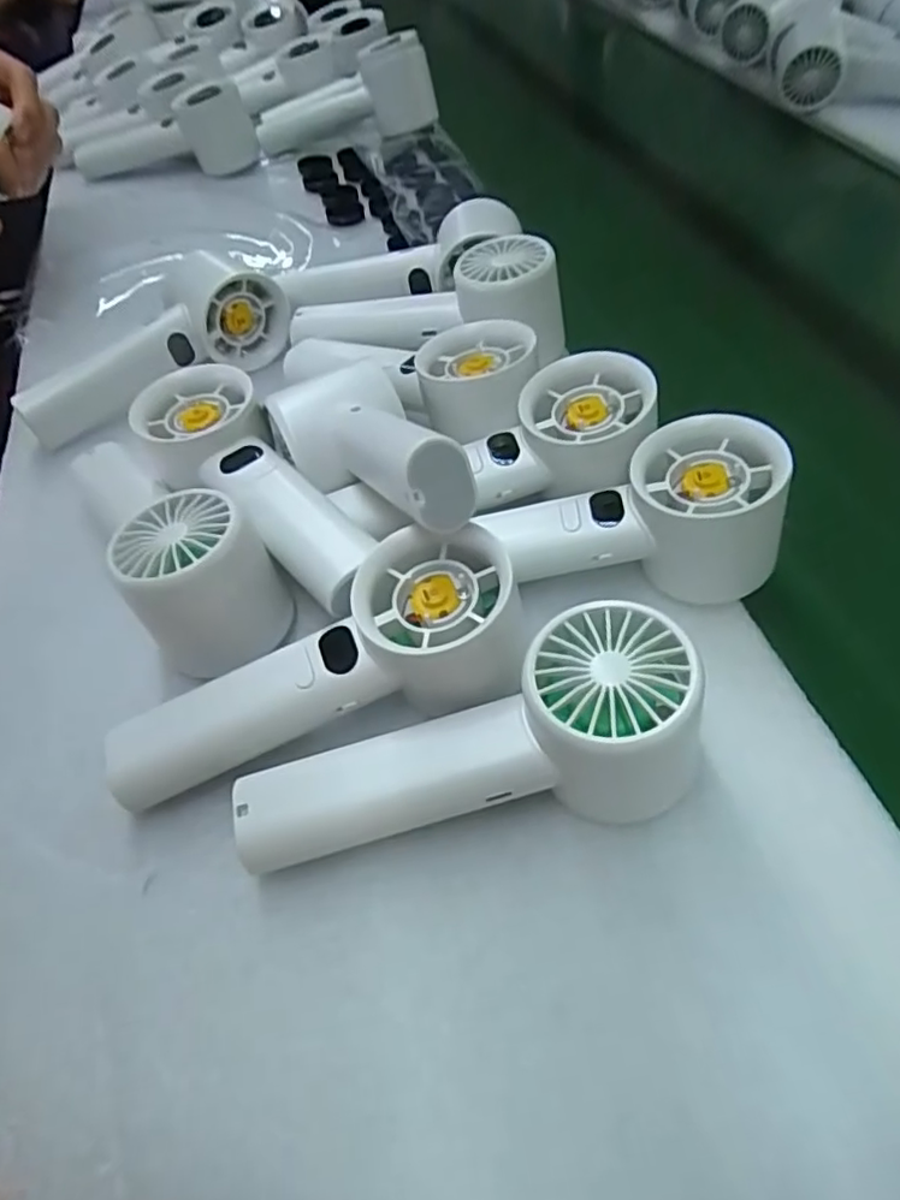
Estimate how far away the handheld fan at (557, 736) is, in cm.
24.0
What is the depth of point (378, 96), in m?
0.65
